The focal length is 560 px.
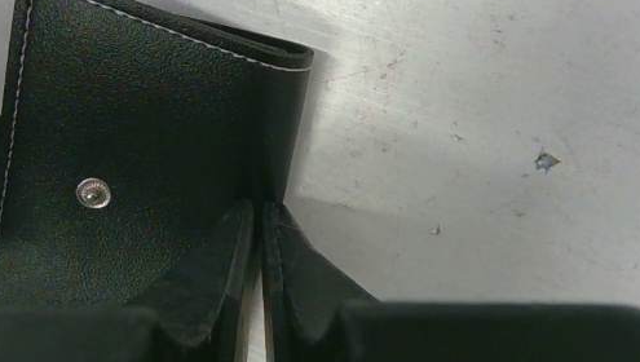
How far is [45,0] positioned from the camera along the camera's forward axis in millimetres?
115

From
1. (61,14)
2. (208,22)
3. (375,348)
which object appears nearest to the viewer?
(375,348)

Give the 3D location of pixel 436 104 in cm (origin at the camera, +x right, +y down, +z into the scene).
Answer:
(2.8, -1.9, 13.8)

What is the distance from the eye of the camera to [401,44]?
13.5 cm

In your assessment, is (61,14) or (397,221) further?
(397,221)

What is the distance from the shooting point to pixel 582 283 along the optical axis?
0.143 meters

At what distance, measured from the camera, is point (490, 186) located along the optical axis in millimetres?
141

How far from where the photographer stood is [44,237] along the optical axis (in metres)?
0.145

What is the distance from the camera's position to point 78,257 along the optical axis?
148 millimetres

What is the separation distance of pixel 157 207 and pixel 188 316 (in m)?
0.073

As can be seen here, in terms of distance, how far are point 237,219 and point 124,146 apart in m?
0.035

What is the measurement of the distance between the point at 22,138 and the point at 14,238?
1.19 inches

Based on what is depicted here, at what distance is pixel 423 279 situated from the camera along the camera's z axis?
0.154m

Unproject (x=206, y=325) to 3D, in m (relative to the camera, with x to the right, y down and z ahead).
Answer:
(-0.014, 0.018, 0.071)

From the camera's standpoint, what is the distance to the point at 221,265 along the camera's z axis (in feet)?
0.322

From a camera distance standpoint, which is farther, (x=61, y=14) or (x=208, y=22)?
(x=208, y=22)

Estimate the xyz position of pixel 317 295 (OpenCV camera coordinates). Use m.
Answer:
(-0.001, 0.017, 0.085)

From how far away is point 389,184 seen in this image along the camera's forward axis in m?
0.147

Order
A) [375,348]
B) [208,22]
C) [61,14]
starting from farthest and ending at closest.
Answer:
1. [208,22]
2. [61,14]
3. [375,348]

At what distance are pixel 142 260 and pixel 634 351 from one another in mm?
132

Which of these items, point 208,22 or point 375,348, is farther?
point 208,22

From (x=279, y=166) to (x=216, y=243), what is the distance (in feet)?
0.122
